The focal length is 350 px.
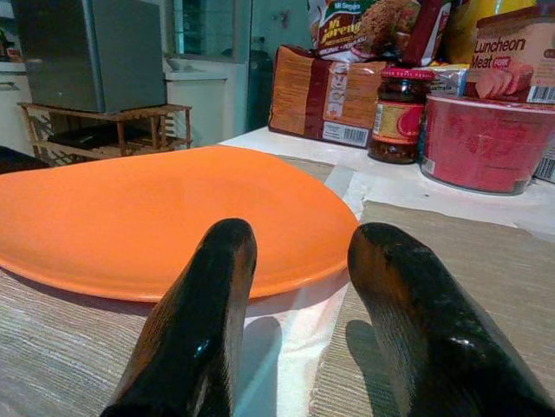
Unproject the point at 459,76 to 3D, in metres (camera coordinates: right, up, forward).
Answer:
(0.220, 0.154, 0.419)

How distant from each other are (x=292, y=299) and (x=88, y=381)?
8.8cm

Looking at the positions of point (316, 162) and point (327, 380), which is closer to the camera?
point (327, 380)

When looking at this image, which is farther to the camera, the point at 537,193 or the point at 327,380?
the point at 537,193

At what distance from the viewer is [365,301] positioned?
0.104 m

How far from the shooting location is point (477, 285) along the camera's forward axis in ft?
0.623

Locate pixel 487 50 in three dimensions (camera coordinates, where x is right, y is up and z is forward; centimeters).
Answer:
(21.1, 15.4, 34.7)

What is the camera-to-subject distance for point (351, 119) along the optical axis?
1.593ft

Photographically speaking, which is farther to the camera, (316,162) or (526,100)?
(316,162)

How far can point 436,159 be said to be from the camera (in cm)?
36.9

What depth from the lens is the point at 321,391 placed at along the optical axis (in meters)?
0.121

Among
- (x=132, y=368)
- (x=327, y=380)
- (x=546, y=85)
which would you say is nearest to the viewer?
(x=132, y=368)

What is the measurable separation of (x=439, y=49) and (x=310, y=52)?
7.03 inches

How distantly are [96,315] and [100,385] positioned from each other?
0.034 m

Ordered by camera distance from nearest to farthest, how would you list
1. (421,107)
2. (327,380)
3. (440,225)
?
1. (327,380)
2. (440,225)
3. (421,107)

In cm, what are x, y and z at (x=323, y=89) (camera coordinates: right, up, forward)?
(6.6, 16.0, 48.6)

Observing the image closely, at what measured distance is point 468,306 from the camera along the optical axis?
0.210 ft

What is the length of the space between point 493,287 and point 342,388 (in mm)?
116

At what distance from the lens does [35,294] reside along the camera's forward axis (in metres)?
0.158

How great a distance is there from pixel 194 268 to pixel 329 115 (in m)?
0.455

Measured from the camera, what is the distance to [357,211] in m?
0.274

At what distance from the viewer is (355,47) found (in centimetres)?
46.2

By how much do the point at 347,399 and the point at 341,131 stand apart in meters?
0.421
